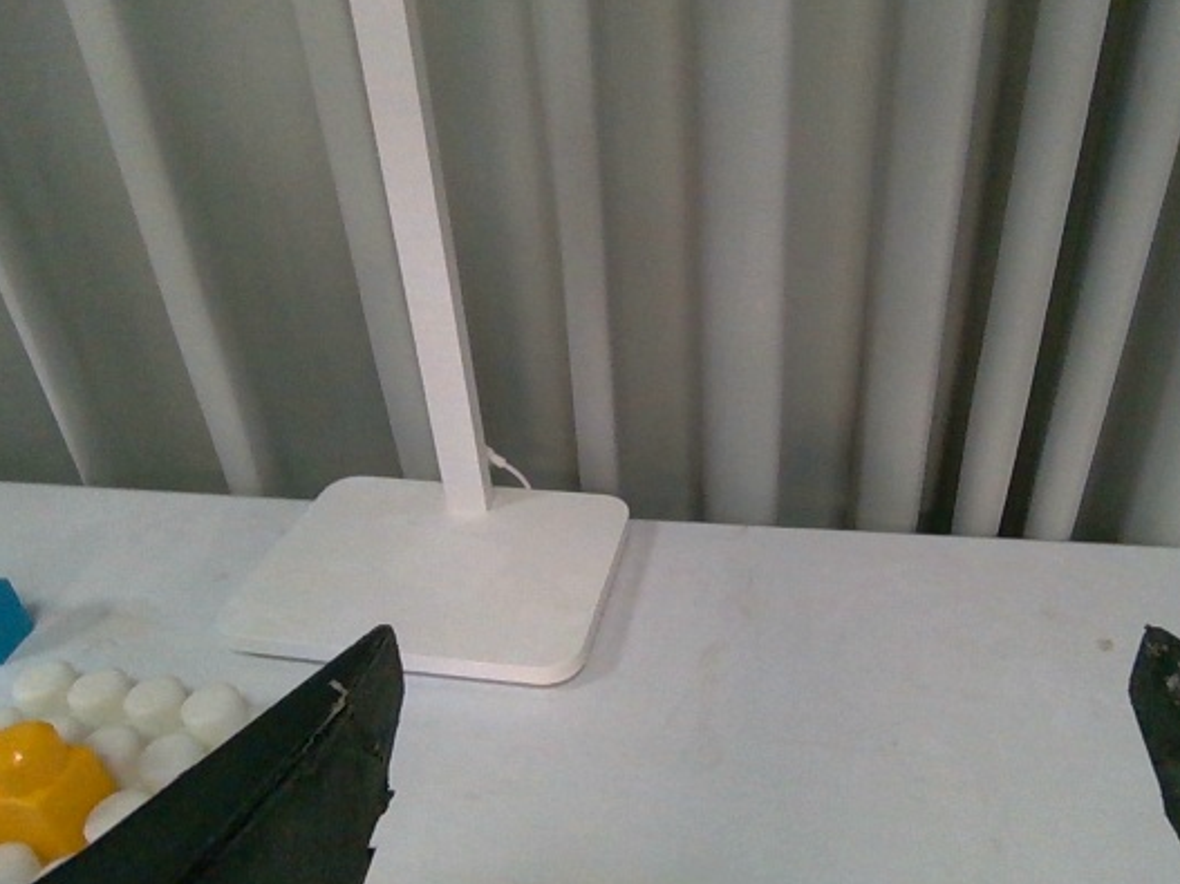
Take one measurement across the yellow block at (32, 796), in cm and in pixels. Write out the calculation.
Physical span ~ 4.5 cm
Opposite edges: (27, 842), (41, 722)
Span in pixels = sqrt((41 - 27)**2 + (842 - 722)**2) = 121 px
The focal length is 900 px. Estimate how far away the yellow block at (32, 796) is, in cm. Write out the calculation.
Depth = focal length * physical span / span in pixels = 900 * 4.5 / 121 = 33.5 cm
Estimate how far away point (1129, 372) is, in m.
0.534
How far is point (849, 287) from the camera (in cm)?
54.5
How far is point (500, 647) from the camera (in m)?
0.446
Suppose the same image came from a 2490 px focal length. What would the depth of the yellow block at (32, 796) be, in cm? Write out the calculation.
Depth = focal length * physical span / span in pixels = 2490 * 4.5 / 121 = 92.6 cm
